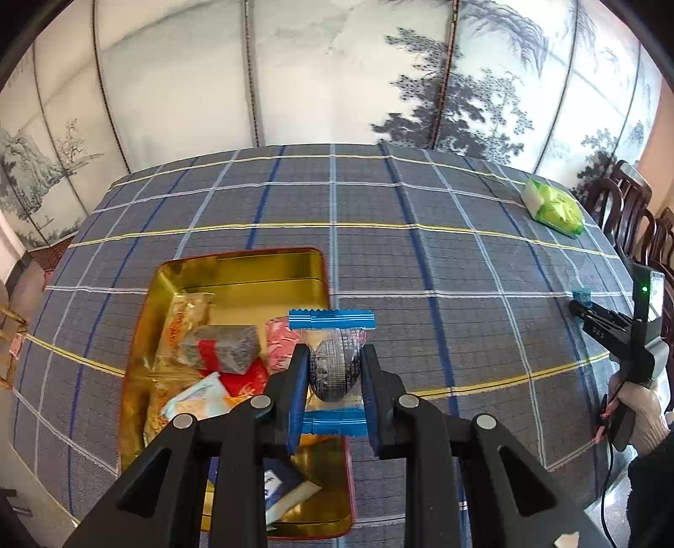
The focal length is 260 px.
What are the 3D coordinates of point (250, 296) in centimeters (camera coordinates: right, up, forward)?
(-8.9, -1.0, 26.2)

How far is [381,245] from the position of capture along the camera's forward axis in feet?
1.028

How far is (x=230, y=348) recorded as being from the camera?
176 mm

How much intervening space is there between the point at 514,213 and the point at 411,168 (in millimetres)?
216

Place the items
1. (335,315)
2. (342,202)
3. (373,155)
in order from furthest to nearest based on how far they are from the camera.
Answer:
1. (373,155)
2. (342,202)
3. (335,315)

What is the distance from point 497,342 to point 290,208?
0.315m

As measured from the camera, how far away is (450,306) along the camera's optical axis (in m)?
0.261

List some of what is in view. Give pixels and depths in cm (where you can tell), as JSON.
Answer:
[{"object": "open red toffee tin", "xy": [236, 274], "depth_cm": 25.7}, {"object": "green pack", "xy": [554, 207]}]

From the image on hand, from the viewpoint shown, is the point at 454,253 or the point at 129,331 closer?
the point at 129,331

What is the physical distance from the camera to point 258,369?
19.6 cm

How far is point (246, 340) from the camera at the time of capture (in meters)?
0.187

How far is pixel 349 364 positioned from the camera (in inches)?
4.21

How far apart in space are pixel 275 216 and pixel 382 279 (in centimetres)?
17.3

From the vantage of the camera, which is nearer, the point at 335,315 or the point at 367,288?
the point at 335,315

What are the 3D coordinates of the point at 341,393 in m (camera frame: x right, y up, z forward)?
(0.003, -0.046, 0.105)

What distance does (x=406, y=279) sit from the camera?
0.924 ft

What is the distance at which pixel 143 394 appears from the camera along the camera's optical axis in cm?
16.8

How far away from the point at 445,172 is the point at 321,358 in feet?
1.575
